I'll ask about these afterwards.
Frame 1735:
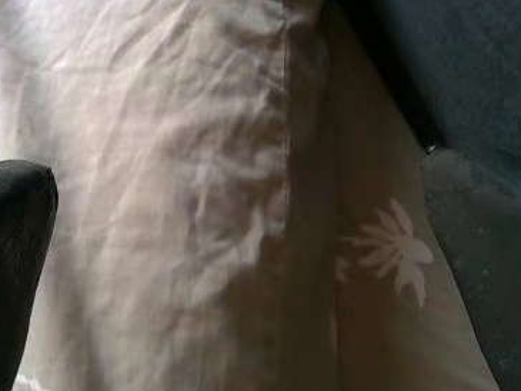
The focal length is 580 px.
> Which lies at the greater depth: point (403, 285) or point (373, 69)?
Point (373, 69)
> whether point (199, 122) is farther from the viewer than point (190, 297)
Yes
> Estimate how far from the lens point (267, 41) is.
Around 0.296 m
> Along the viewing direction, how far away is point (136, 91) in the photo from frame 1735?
Around 0.267 m
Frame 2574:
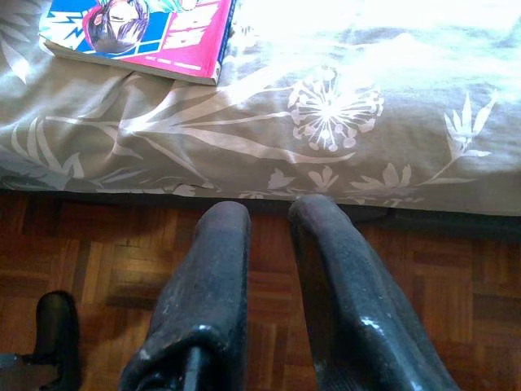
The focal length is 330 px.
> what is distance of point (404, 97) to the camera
Around 0.295 m
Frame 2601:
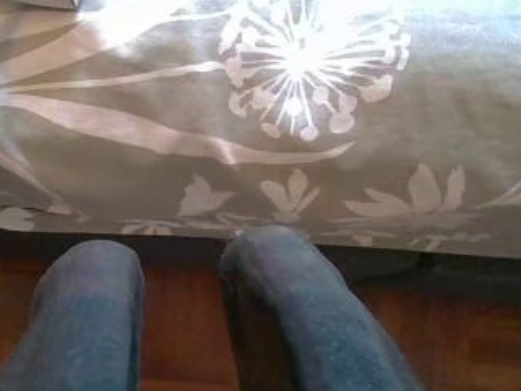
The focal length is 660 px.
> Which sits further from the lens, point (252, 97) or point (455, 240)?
Point (455, 240)
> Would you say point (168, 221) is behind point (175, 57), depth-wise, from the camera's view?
Yes
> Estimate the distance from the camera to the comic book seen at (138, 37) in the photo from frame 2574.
Around 0.283 m
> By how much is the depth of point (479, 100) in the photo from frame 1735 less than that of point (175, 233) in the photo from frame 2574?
0.373 m
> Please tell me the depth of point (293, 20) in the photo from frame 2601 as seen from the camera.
Around 0.305 m
